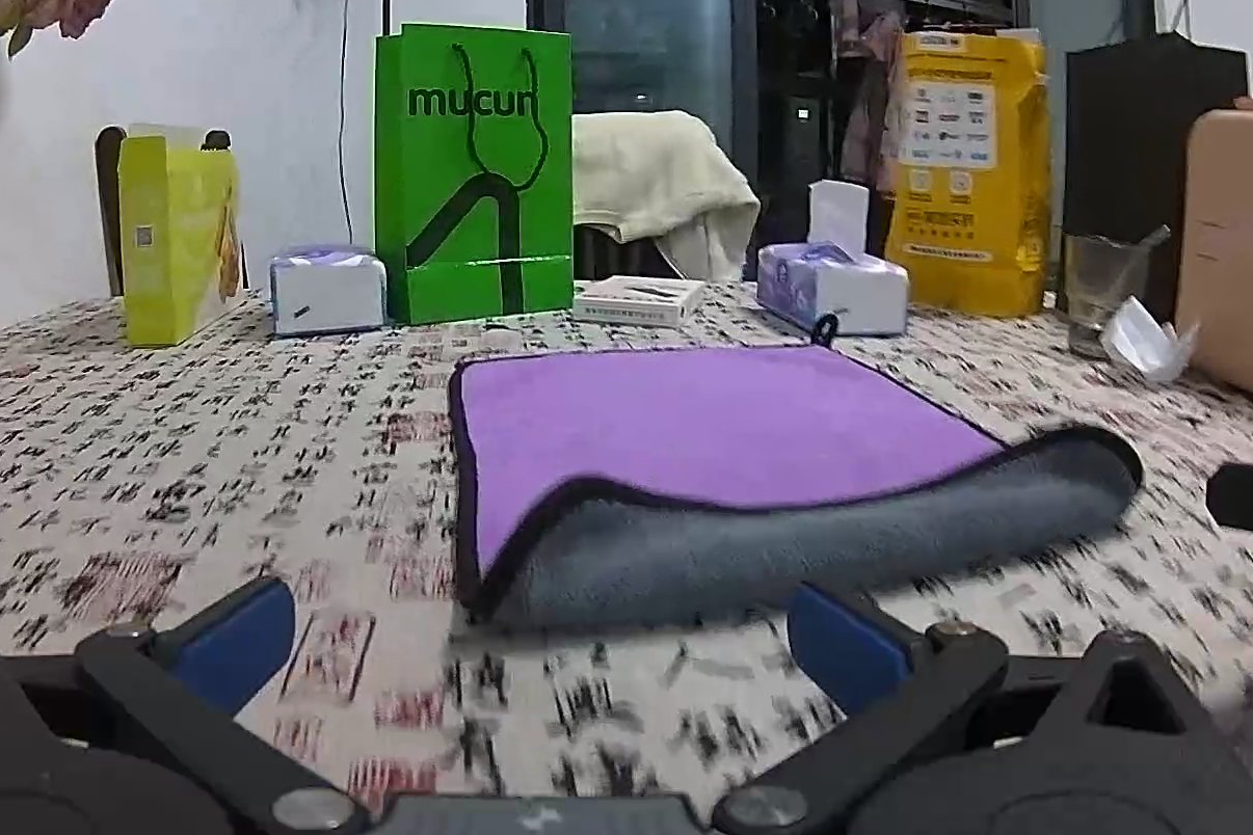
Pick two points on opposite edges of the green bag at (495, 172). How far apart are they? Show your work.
True span ≈ 18.2 cm
Opposite edges: (374, 174), (570, 172)
Span in the image = sqrt((570 - 374)^2 + (174 - 172)^2) = 196 px
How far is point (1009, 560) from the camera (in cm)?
25.9
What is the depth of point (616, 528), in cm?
24.3
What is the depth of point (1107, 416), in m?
0.410
